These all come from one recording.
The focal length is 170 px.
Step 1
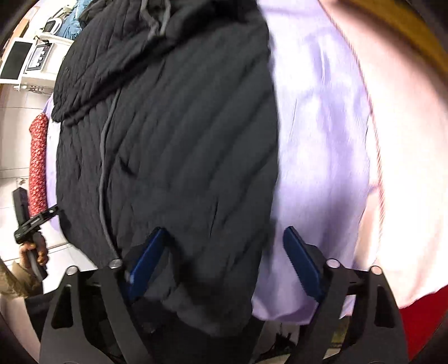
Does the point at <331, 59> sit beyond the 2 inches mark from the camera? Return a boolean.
True
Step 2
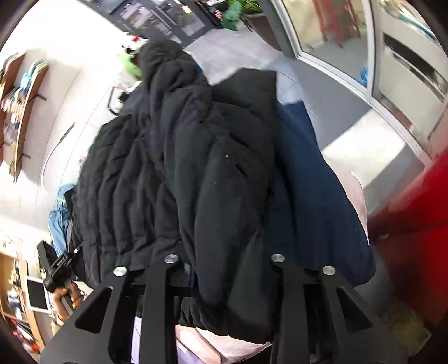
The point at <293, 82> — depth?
47.8 inches.
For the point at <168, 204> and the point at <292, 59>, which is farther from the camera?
The point at <292, 59>.
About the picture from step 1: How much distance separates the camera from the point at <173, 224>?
5.7 inches.
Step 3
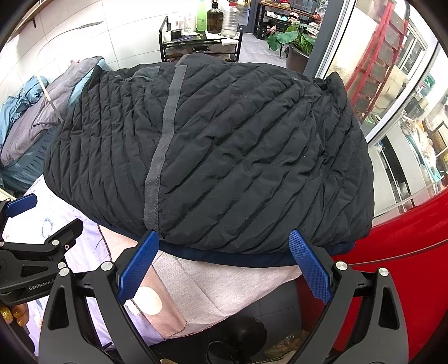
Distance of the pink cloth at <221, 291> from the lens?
12.0 inches.
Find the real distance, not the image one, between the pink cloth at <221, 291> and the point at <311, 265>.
11.5 inches.
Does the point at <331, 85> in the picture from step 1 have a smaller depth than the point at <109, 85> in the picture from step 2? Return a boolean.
True
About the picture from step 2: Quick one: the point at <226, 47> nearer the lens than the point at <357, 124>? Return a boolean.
False
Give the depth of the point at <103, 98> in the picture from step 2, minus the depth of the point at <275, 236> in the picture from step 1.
33.2 inches.
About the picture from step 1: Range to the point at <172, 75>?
6.0 inches.
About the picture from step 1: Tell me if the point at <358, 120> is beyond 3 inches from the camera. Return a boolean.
True
